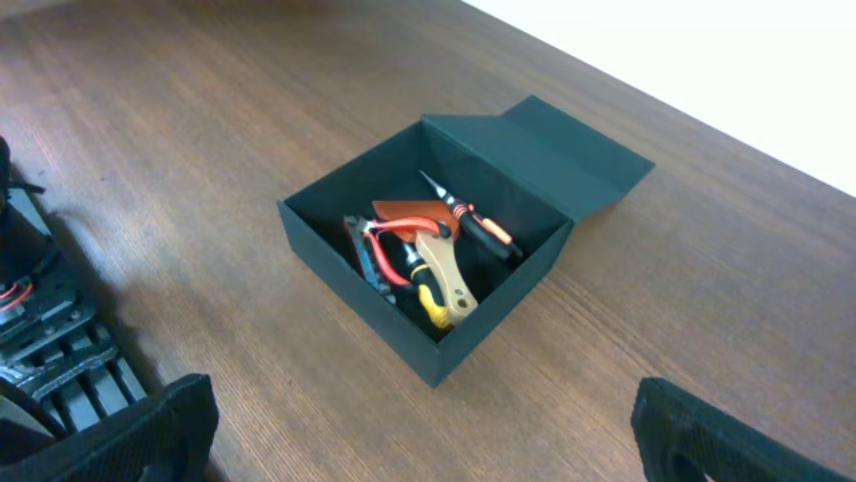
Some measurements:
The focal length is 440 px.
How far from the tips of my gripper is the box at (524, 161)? 39.5 centimetres.
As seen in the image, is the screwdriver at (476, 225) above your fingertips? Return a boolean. True.
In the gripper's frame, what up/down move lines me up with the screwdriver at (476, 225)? Down: 9.8 centimetres.
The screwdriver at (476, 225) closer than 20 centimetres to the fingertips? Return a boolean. False
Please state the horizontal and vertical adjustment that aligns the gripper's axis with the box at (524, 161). Right: 10.3 centimetres / down: 4.4 centimetres.
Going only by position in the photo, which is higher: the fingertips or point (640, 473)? The fingertips.
